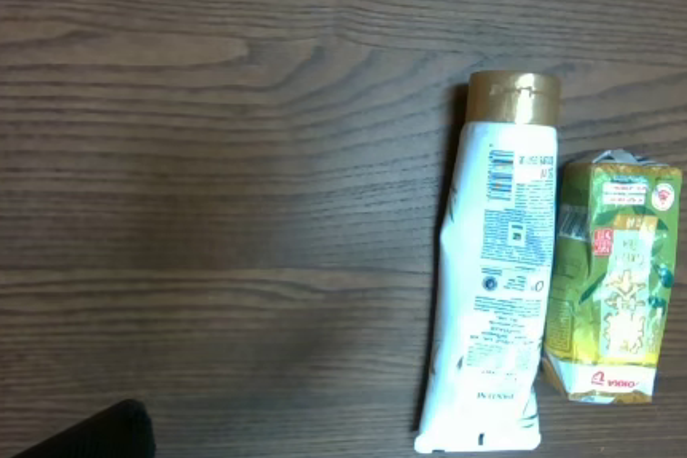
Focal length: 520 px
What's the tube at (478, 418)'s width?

5.8 cm

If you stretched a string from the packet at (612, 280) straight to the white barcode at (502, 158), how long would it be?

8.2 cm

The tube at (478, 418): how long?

20.4 cm

